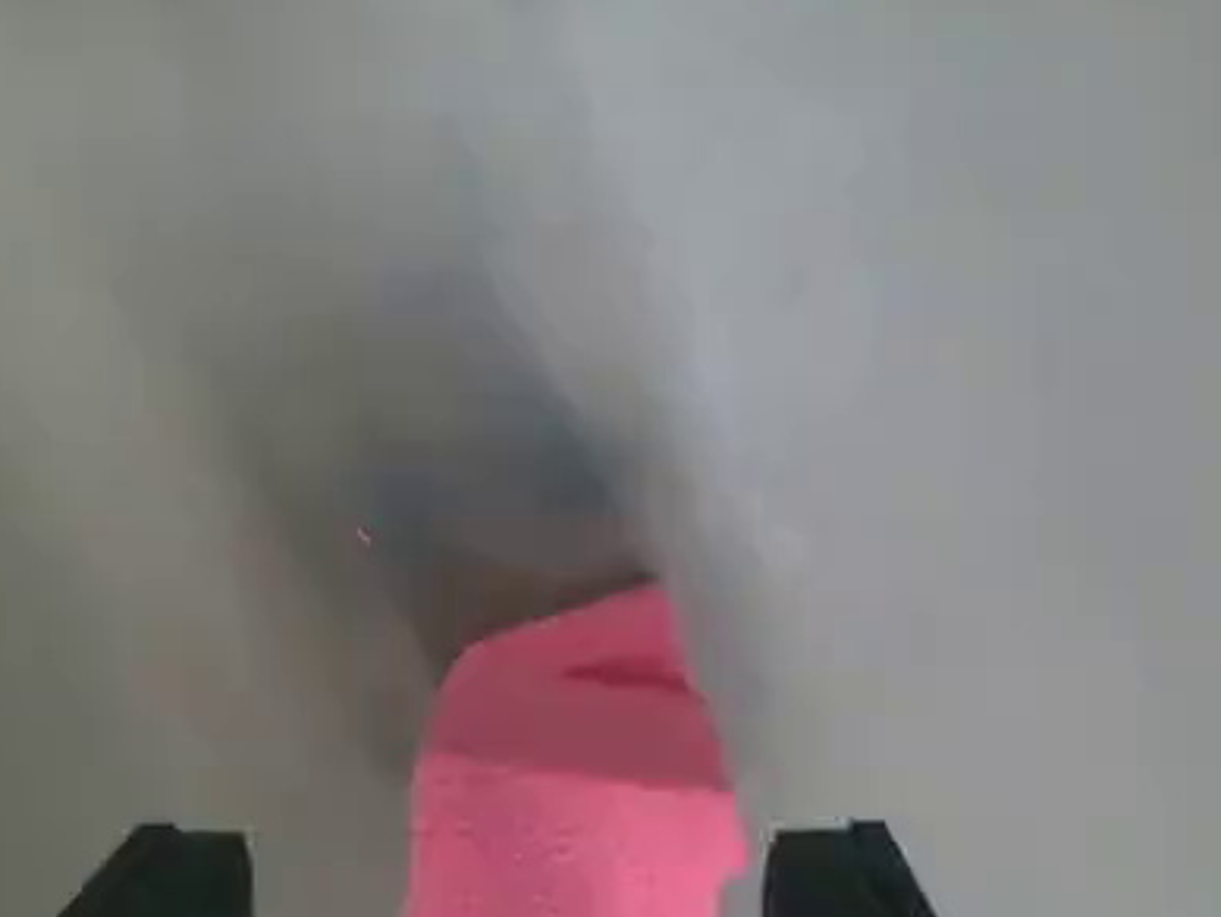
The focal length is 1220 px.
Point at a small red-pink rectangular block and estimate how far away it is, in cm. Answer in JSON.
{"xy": [569, 855], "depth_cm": 22.9}
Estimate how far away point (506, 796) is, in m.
0.228
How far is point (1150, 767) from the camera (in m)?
0.351
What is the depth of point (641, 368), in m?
0.337
